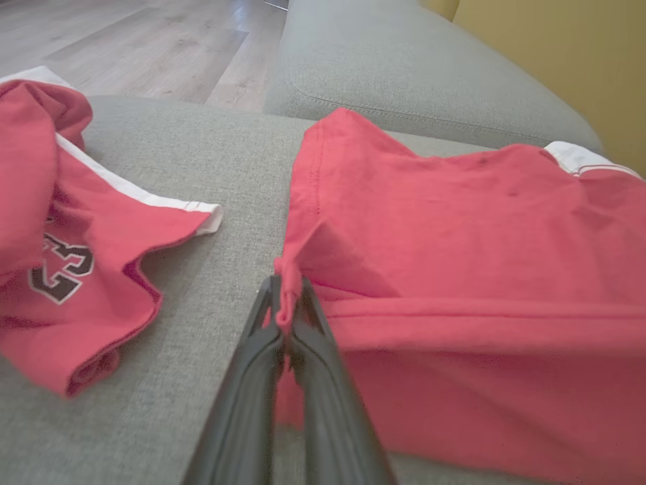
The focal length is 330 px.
1. How far away from the viewer does the point at [167, 402] sit (mm)?
110 mm
2. How far away from the viewer does the point at [147, 257] sit (mm)?
152 mm
3. How far away from the viewer does the point at [48, 29] sit (mm)?
1467 mm
4. How far away from the viewer does the point at [601, 145] sit (mm)?
576 mm
5. How far away from the viewer does the point at [356, 314] sit (mm)?
106 mm
6. How far away from the viewer does the point at [296, 296] sit (mm)?
92 mm
7. how far away is the point at [348, 48] from the camera in this shot
Measure in mm.
592 mm
